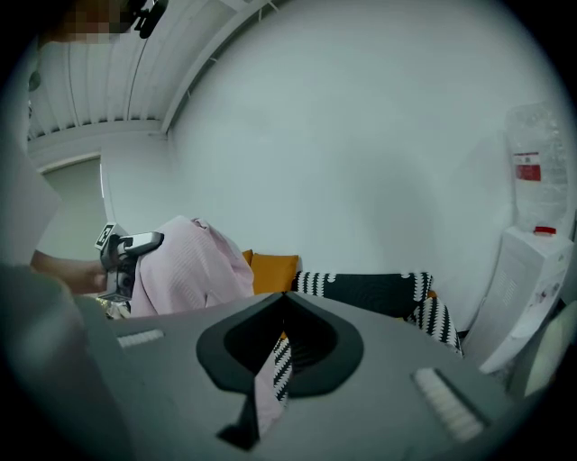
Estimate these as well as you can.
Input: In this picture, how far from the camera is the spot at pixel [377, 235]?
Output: 67.7 cm
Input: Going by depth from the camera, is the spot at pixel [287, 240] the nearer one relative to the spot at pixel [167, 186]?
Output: yes
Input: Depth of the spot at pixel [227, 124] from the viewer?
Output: 100.3 cm
